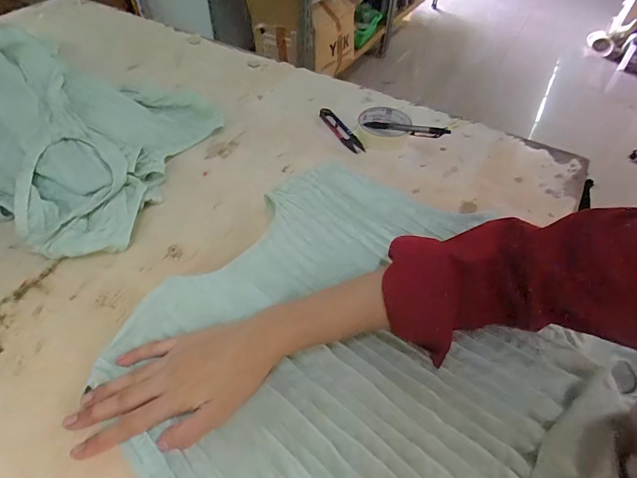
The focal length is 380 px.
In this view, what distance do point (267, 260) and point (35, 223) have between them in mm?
280

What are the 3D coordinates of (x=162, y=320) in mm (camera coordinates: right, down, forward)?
(-148, 77, 367)

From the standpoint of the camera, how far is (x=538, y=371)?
13.87 inches

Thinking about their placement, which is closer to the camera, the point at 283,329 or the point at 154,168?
the point at 283,329

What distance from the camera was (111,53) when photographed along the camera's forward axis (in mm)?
886

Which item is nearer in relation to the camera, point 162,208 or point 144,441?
point 144,441

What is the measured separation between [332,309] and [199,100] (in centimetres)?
42.8

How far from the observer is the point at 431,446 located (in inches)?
12.12

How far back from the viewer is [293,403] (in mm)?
331

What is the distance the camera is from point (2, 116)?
54.3 centimetres

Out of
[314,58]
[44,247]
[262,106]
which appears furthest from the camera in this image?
[314,58]

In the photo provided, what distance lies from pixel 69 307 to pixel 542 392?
462 millimetres

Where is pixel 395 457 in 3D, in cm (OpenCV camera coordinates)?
(6.1, 17.2, 30.4)

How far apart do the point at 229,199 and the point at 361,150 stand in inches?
8.22

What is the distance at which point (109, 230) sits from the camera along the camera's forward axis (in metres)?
0.433

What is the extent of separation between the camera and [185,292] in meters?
0.375

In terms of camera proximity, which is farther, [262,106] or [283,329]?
[262,106]

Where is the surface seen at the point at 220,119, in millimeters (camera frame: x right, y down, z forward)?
(-144, -176, 563)

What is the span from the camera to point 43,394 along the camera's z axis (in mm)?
344

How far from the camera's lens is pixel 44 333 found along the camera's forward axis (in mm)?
377

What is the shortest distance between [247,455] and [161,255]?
235 millimetres

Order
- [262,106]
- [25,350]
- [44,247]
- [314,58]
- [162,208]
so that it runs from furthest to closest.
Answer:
[314,58] → [262,106] → [162,208] → [44,247] → [25,350]

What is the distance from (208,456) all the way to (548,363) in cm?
31.2
